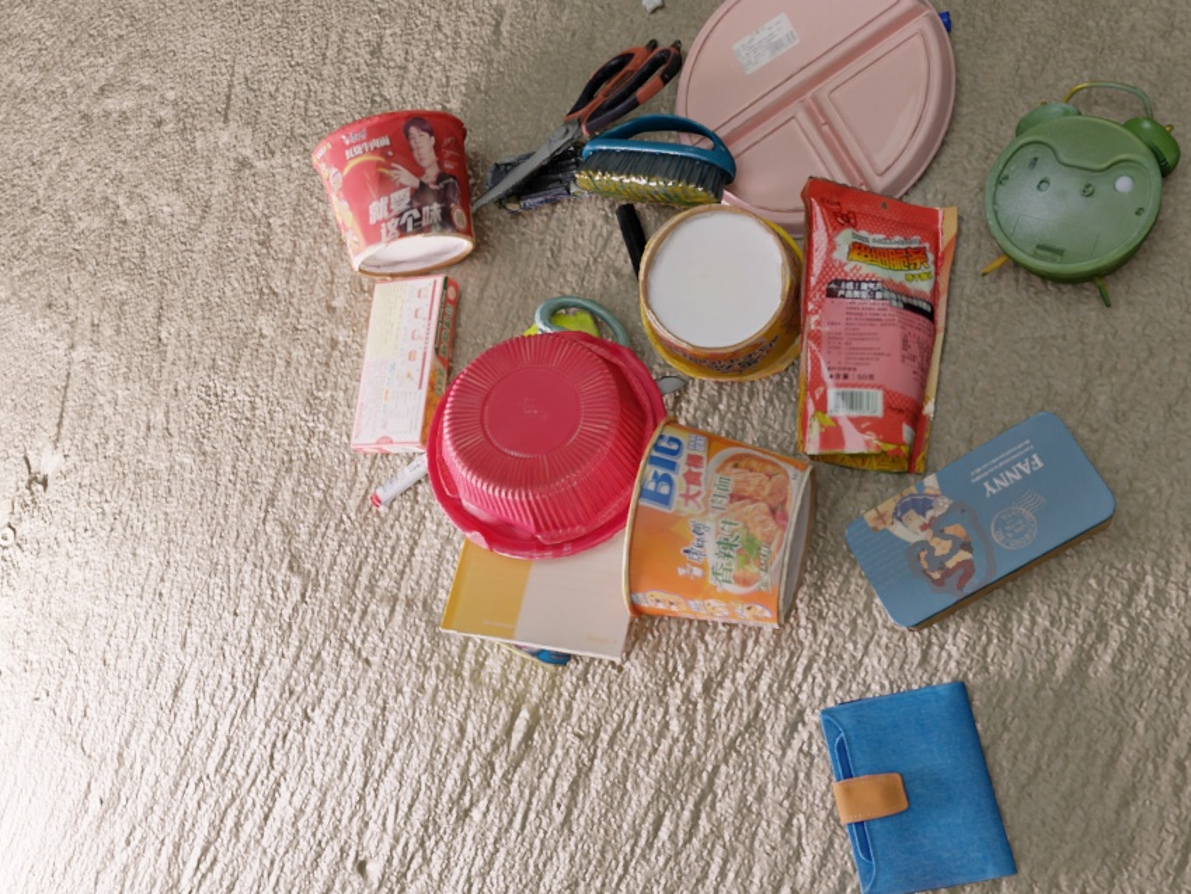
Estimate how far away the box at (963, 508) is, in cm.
89.3
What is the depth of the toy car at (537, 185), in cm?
111.8
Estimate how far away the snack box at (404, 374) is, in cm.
112.8
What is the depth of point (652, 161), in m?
1.012
